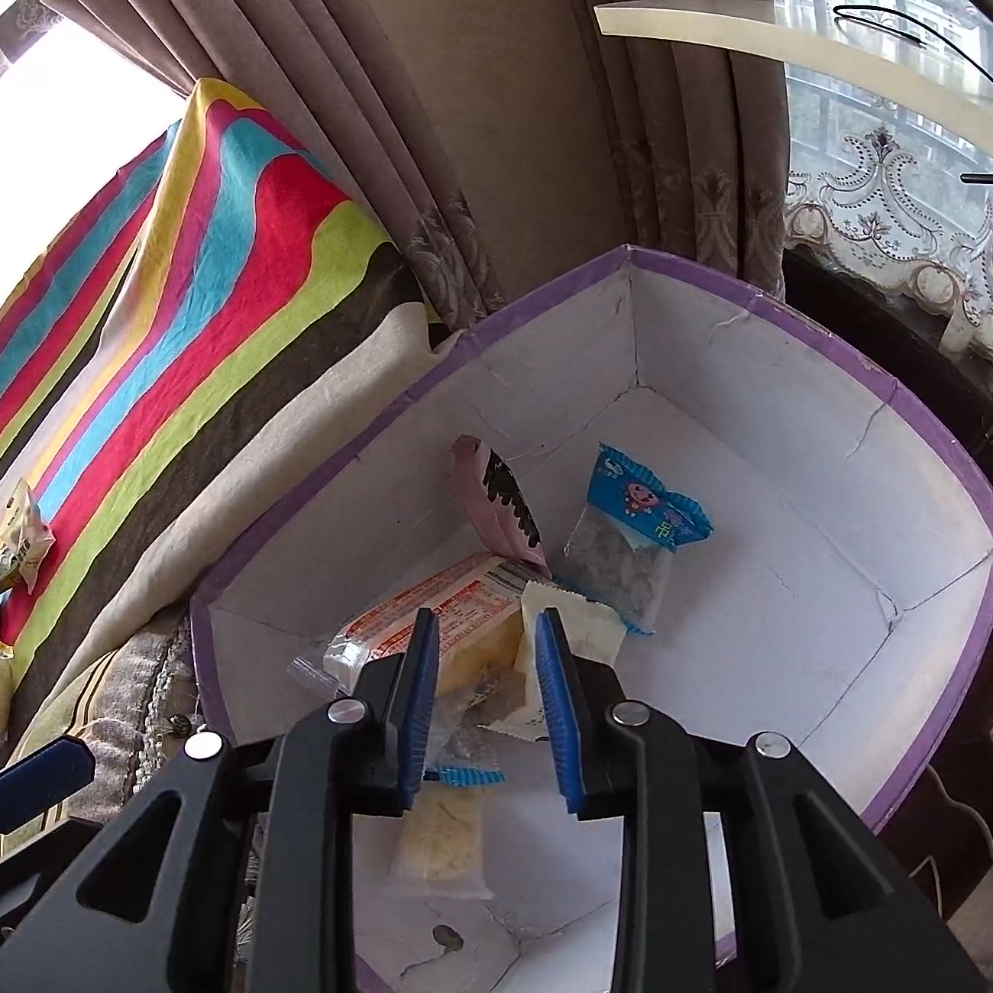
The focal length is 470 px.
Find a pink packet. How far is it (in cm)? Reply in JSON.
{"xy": [482, 480], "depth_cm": 23.4}
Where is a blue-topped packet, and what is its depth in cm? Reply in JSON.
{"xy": [631, 528], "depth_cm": 23.0}
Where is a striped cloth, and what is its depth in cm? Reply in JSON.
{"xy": [202, 294], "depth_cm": 28.8}
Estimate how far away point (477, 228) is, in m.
0.600
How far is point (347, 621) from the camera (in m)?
0.299
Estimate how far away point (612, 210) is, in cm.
72.4
